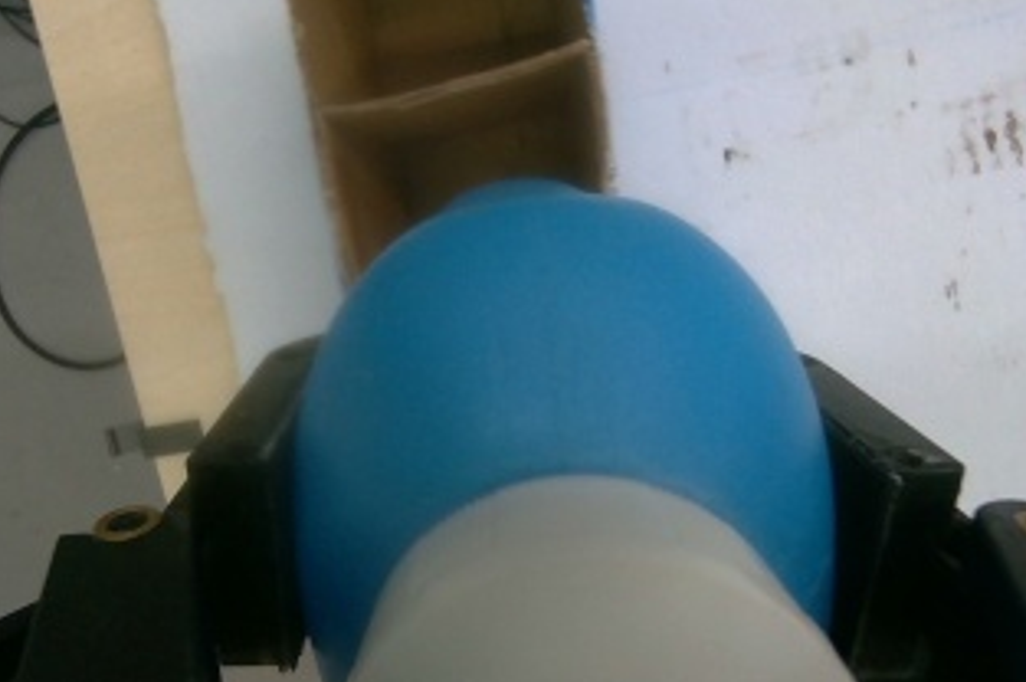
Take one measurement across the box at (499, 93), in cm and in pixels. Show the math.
Real span ≈ 9.9 cm
Edges: (315, 126), (599, 76)
Apparent span = √((599 - 315)² + (126 - 76)²) = 288 px
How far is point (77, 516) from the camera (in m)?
1.19
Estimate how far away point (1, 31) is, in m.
1.06
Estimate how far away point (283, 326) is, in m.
0.43
